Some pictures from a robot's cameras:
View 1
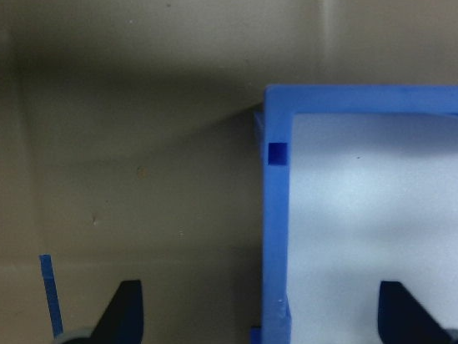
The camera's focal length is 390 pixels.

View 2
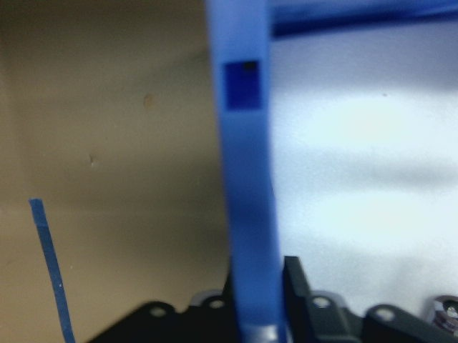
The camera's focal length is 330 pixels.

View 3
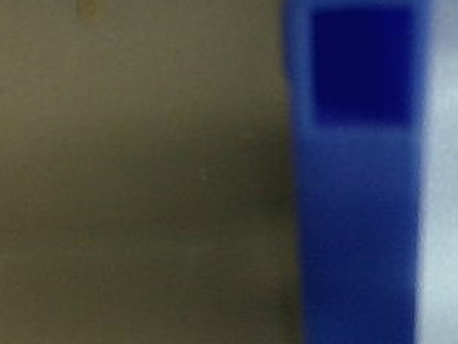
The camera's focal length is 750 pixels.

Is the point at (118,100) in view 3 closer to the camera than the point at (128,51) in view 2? No.
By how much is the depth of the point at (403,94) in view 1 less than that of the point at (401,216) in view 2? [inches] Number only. 2.1
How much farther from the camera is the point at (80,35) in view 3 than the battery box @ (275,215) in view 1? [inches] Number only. 2.0
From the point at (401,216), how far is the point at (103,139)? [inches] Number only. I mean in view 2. 8.0
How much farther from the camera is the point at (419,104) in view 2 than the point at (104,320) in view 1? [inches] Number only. 3.1
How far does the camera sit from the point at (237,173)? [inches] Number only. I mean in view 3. 9.3
